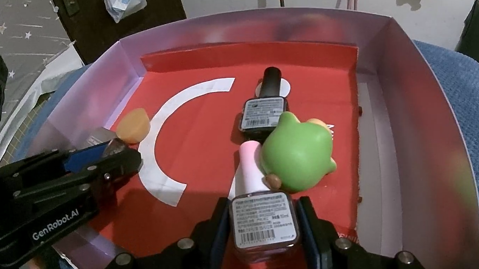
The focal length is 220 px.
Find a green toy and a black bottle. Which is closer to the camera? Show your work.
Green toy: pixel (298, 158), depth ≈ 11.5 cm
Black bottle: pixel (264, 112), depth ≈ 15.1 cm
Compare the depths: 11.5 < 15.1
Answer: green toy
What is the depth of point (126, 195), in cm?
15.1
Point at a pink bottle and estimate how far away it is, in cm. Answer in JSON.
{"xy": [262, 214], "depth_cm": 10.2}
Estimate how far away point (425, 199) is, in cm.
8.8
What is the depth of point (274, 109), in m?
0.151
